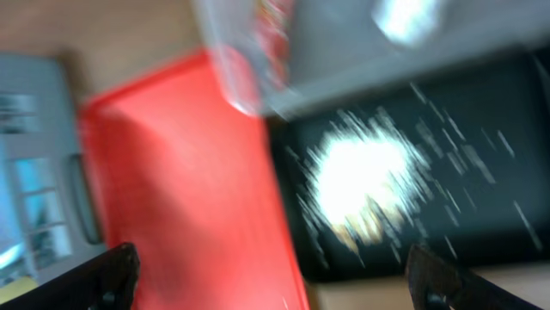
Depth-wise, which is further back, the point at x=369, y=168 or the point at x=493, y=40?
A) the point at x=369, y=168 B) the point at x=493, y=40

A) the point at x=369, y=168

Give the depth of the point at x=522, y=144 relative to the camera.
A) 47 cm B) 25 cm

B) 25 cm

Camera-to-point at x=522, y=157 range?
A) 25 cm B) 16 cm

A) 25 cm

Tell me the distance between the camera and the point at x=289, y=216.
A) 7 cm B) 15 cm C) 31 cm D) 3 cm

C) 31 cm

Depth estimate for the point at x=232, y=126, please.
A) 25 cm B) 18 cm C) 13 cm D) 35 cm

D) 35 cm

